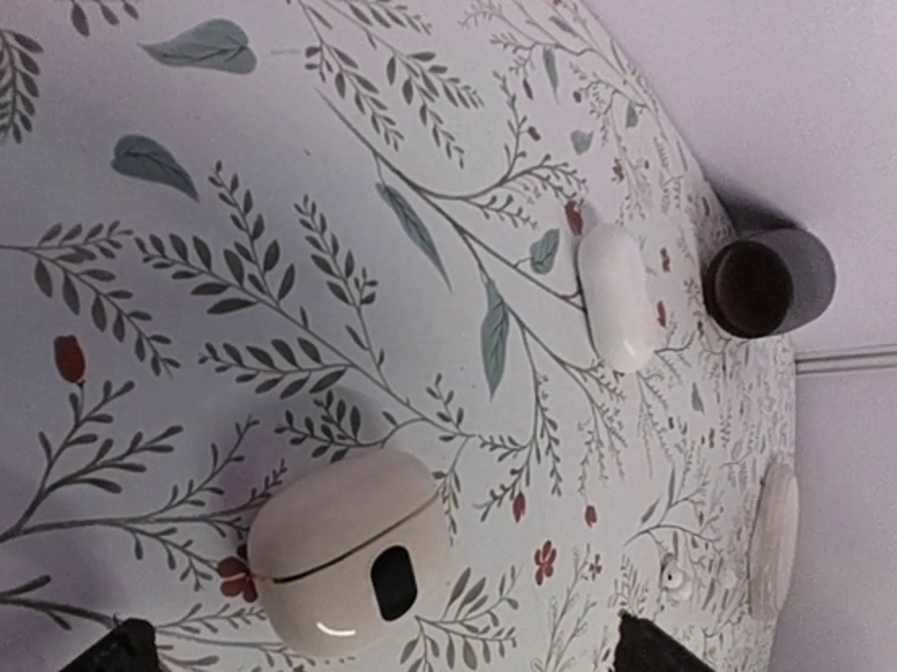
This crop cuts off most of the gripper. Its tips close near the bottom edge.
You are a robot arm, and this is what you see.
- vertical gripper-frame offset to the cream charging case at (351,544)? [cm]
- 0.5cm up in the tool frame.
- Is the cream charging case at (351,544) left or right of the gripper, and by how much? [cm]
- 0.8cm to the left or so.
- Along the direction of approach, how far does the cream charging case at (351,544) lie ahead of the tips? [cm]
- 2.6cm along the approach axis.
